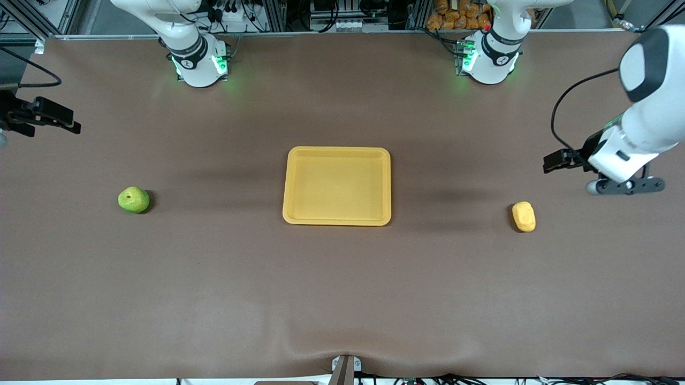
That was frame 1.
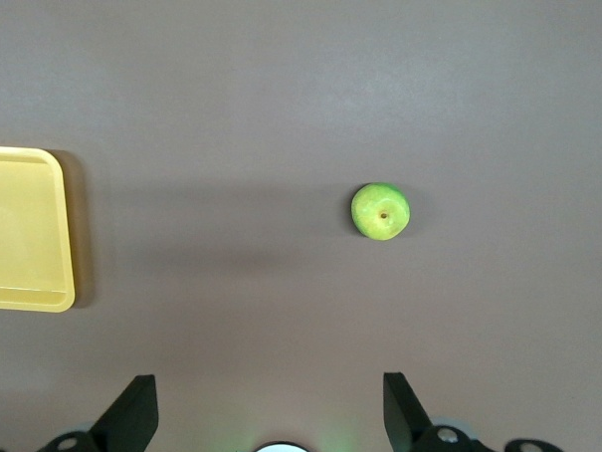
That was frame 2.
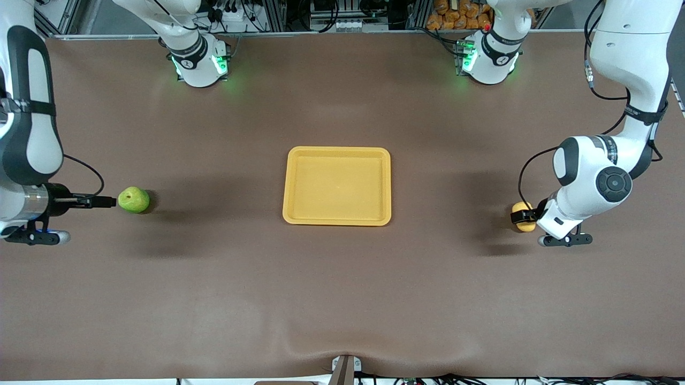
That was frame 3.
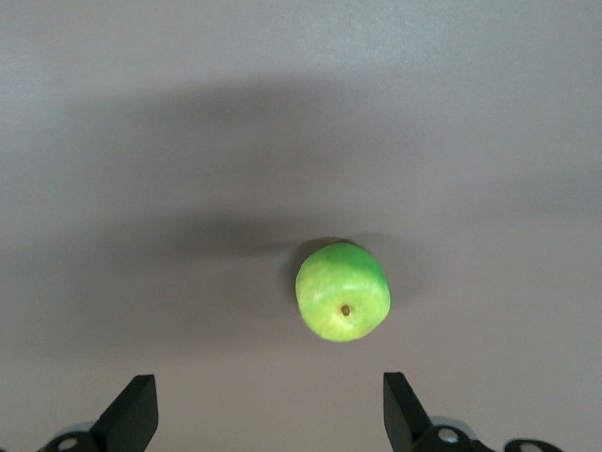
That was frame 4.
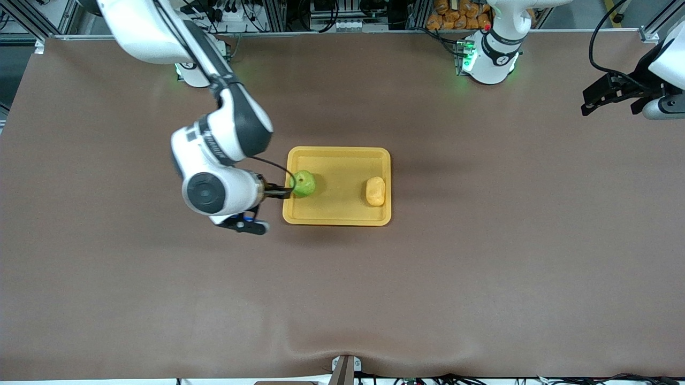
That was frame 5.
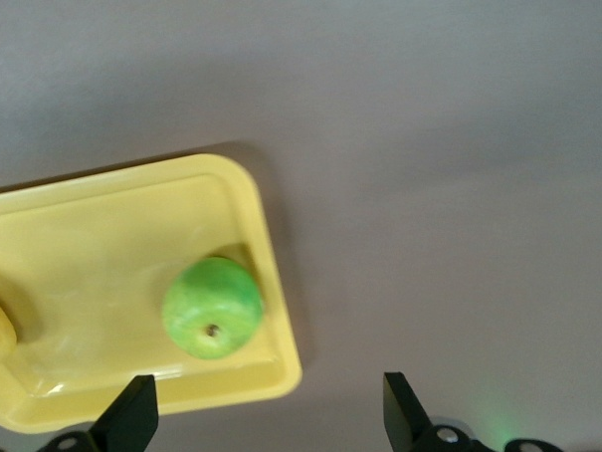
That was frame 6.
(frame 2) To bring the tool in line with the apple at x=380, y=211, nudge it right.
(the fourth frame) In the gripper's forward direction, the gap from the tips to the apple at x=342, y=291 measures 14.5cm.
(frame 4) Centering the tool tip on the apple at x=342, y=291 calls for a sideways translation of 5.0cm right.
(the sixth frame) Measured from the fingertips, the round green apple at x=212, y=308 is 13.8cm away.
